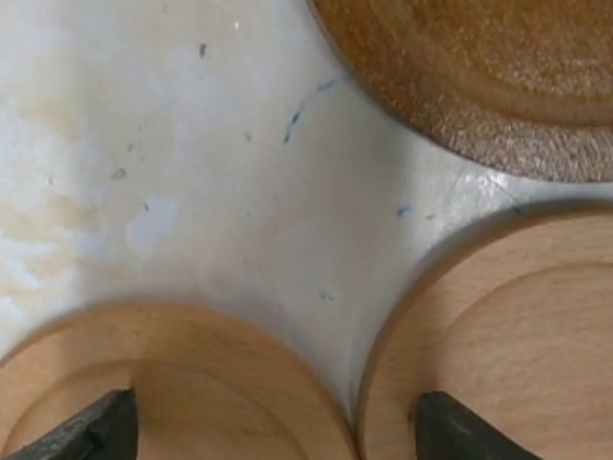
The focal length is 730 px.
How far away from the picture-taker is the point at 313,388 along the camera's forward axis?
0.149 m

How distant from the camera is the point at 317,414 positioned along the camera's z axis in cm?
14.9

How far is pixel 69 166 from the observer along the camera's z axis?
14.4cm

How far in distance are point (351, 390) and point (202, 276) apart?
0.130ft

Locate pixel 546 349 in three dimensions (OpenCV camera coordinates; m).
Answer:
(0.049, 0.024, 0.147)

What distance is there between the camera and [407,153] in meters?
0.145

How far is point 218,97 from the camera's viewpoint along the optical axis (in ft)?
0.467

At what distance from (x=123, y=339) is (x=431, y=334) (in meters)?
0.062

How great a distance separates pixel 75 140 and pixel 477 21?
0.256 feet

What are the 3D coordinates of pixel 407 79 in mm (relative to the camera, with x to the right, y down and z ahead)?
(18, -26, 132)

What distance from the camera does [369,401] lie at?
0.485 ft

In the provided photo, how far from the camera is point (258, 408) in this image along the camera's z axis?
0.489ft

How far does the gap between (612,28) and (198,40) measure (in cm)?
7.4

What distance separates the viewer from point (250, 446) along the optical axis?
15.1 centimetres

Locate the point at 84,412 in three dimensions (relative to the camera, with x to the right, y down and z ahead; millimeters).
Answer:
(-40, 33, 128)

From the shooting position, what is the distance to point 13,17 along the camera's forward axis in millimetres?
139

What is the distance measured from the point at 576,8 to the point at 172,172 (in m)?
0.079

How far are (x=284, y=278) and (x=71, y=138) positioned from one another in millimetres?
50
